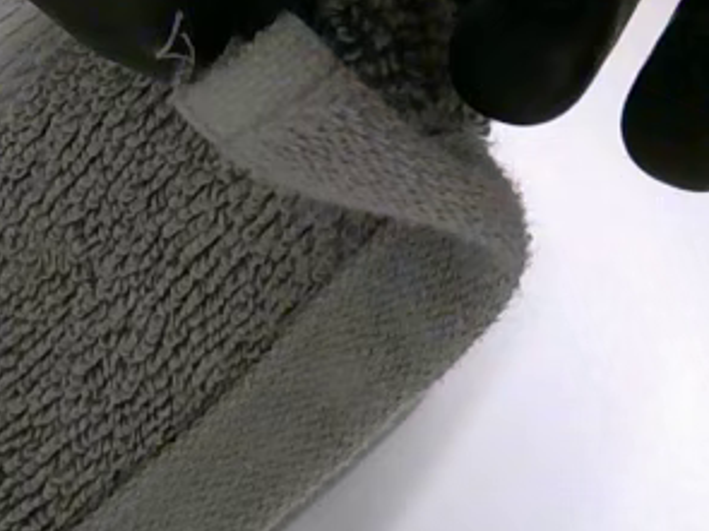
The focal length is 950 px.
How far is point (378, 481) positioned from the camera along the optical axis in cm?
27.4

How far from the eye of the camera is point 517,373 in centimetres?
32.6

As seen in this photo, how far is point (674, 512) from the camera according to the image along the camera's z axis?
1.091 ft

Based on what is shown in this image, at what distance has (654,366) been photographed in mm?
368

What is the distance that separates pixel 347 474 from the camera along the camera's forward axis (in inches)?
10.61

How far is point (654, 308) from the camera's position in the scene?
1.276 feet

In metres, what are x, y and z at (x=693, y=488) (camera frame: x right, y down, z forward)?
(0.123, 0.081, 0.344)

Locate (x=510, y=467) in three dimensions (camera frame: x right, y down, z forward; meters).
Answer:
(0.050, 0.063, 0.303)

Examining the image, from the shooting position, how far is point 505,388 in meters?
0.32

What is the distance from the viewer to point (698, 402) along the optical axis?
372mm

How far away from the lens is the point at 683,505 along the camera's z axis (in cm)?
33.7
